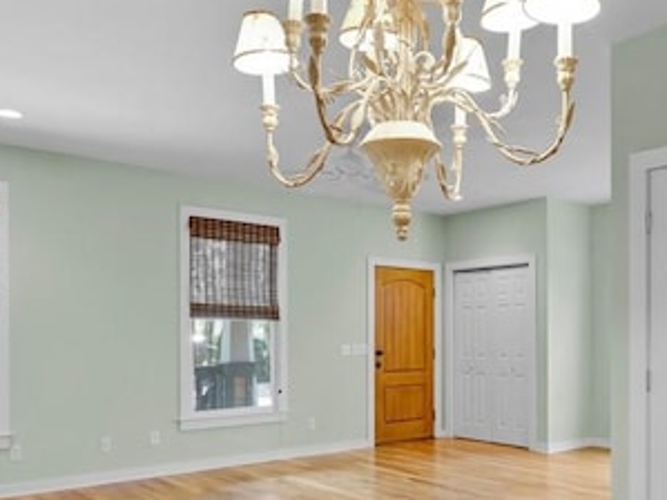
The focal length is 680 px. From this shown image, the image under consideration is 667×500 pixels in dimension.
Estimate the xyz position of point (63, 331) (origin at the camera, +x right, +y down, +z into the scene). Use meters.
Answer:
(-2.17, 0.70, 5.89)

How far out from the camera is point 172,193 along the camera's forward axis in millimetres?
6589

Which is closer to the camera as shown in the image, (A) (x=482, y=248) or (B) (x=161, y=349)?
(B) (x=161, y=349)

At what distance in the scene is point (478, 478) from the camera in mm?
5648

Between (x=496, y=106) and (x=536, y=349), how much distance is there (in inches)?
137

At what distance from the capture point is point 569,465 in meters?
6.11

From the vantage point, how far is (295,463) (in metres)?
6.58

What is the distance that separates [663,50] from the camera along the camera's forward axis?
3223 millimetres

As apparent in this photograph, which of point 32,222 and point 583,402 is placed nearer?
point 32,222

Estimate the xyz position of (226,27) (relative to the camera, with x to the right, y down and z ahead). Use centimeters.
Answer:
(-49, -105, 357)

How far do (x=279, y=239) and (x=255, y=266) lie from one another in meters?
0.38

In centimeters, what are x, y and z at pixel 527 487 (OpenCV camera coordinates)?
(159, 194, 525)

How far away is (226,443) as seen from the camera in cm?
655

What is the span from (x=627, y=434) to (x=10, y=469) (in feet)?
15.4

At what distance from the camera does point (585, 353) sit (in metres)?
7.28

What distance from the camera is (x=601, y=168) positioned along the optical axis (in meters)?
5.81

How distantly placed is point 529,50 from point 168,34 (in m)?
1.81

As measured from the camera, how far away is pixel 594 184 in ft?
21.3

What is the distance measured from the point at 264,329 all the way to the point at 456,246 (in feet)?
8.53

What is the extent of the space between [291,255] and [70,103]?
2.86m

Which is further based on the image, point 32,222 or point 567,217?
point 567,217
